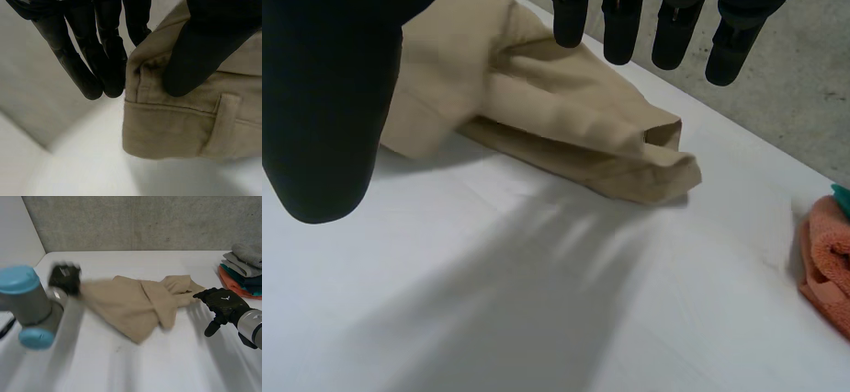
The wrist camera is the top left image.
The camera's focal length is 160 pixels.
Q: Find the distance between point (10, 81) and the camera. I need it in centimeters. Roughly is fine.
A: 54 cm.
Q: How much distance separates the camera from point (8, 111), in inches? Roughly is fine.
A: 22 in.
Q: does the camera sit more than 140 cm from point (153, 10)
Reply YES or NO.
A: NO.
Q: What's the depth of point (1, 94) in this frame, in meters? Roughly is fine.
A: 0.54 m.
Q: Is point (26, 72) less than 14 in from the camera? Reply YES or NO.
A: NO.
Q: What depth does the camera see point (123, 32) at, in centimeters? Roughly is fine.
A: 60 cm.
